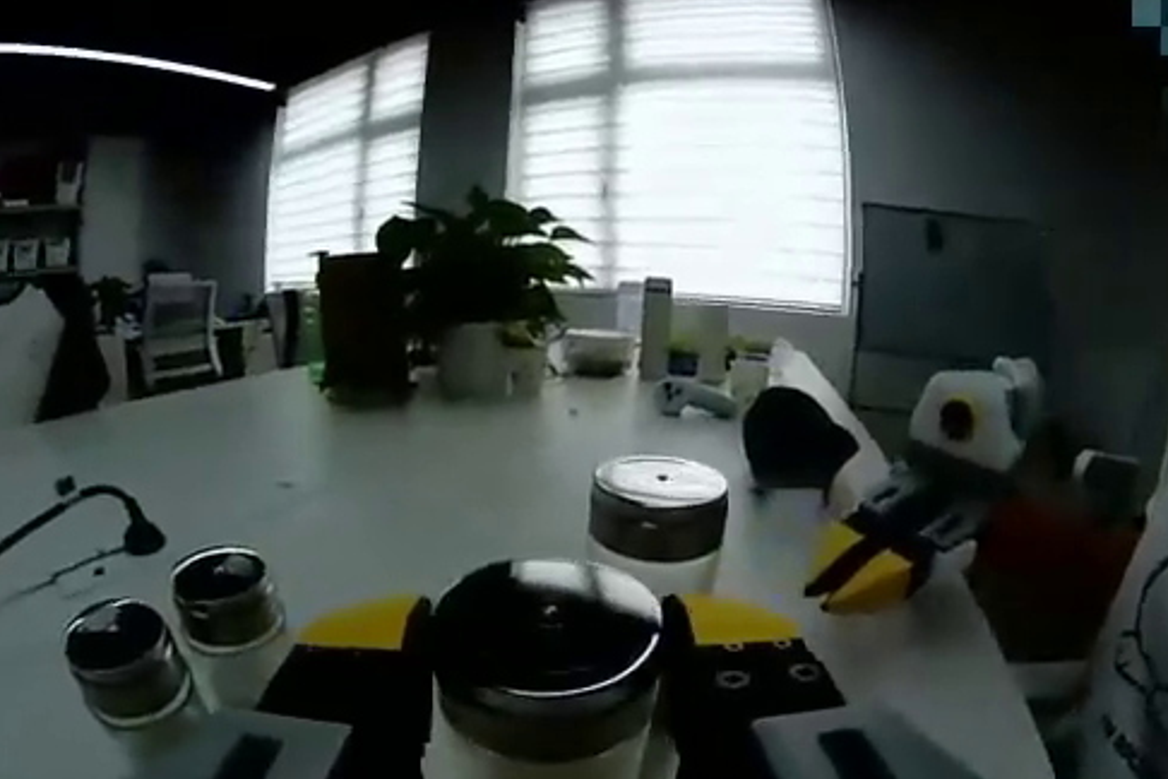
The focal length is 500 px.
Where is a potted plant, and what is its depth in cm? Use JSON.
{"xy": [484, 263], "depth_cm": 84.7}
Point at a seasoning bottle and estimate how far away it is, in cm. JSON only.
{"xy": [544, 640], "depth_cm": 10.1}
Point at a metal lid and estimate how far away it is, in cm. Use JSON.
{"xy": [657, 503], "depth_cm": 17.3}
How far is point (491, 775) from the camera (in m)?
0.09
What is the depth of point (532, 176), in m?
2.62
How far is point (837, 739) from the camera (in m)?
0.05
